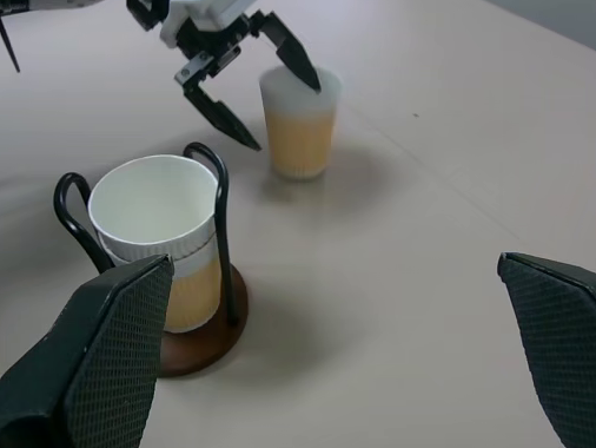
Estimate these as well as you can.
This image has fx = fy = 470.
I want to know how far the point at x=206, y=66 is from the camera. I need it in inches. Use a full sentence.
From the viewpoint of this photo, the point at x=206, y=66 is 14.0 inches away.
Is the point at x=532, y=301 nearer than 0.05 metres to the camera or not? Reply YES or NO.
NO.
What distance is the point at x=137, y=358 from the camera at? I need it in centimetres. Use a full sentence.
Looking through the camera, the point at x=137, y=358 is about 8.1 centimetres away.
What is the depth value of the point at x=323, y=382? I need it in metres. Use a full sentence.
From where the picture was taken, the point at x=323, y=382 is about 0.303 metres away.
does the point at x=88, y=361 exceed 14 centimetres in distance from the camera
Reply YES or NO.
NO.
